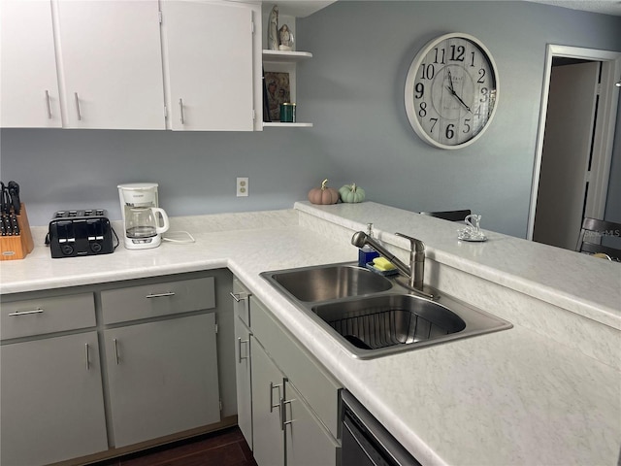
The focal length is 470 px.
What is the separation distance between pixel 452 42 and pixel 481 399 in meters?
2.67

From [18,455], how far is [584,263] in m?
2.26

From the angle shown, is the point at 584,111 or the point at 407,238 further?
the point at 584,111

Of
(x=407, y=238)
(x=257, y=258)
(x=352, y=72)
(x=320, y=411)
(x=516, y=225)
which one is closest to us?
(x=320, y=411)

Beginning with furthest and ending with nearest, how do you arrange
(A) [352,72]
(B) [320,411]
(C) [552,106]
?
(C) [552,106], (A) [352,72], (B) [320,411]

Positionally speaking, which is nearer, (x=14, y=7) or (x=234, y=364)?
(x=14, y=7)

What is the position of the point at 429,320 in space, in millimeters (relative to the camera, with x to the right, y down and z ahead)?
(395, 292, 1572)

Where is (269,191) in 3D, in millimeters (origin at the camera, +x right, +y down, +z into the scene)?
(-241, -241, 2762)

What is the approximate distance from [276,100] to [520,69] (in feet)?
6.32

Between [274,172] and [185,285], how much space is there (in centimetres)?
96

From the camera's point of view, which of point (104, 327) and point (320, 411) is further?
point (104, 327)

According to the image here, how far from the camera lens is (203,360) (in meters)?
2.18

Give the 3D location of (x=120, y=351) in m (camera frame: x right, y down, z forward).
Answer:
(-0.81, 0.51, 2.01)

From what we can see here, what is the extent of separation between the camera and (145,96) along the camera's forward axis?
209cm

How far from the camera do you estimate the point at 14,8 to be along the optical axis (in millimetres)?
1826

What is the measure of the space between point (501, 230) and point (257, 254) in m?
2.25

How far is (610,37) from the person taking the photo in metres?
3.70

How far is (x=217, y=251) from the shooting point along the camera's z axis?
223 centimetres

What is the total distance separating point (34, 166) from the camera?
2240 mm

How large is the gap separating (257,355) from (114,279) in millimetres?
655

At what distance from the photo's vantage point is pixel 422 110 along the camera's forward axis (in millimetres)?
3078

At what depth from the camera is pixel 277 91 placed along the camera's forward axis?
103 inches

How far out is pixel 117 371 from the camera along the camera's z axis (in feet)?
6.64
